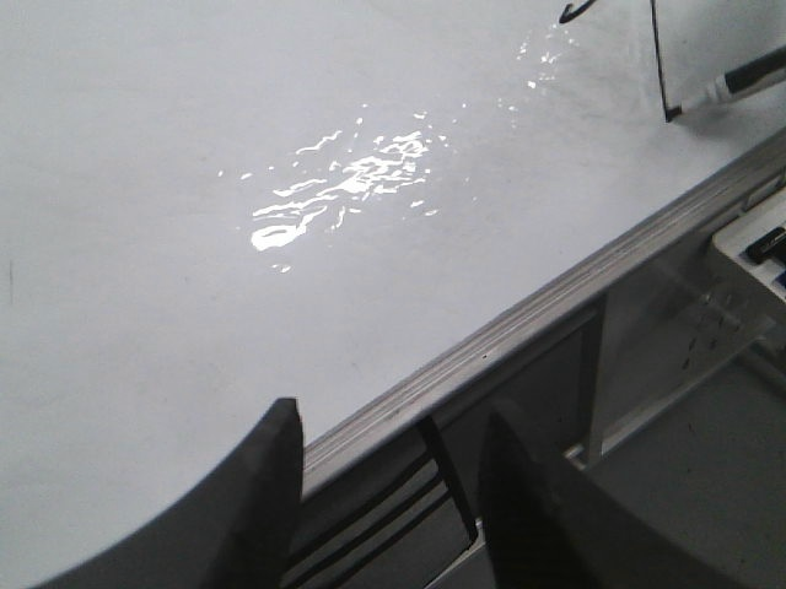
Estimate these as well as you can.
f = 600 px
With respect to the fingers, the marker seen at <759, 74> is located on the right.
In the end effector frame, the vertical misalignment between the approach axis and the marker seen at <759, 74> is fifty-eight millimetres up.
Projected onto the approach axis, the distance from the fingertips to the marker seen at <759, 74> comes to one hundred ninety-six millimetres.
